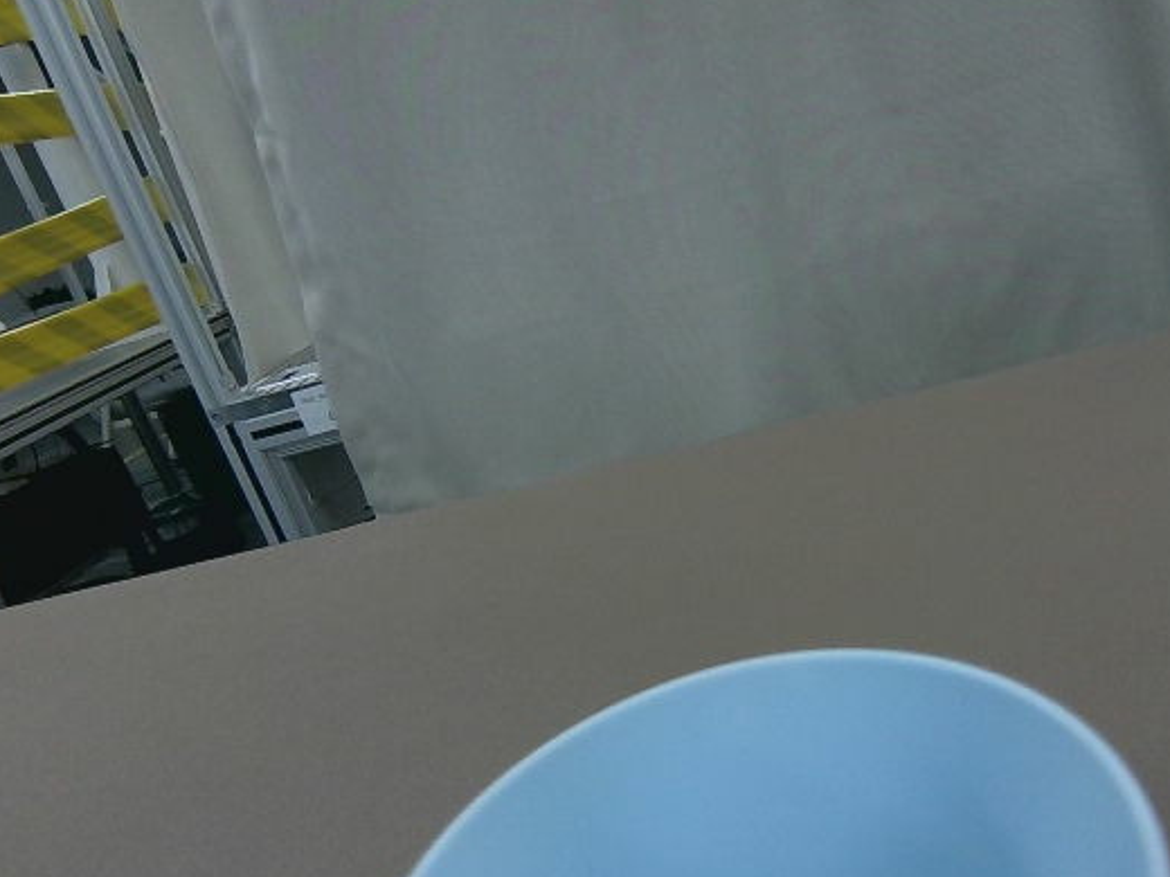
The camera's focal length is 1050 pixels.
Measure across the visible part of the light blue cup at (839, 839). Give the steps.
Physical size ≈ 9.2 cm
Edges: (439, 839), (1162, 839)
Apparent size = 1162 − 439 = 723 px
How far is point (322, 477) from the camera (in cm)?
123.5
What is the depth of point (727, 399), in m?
1.073
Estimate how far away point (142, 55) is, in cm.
113.8
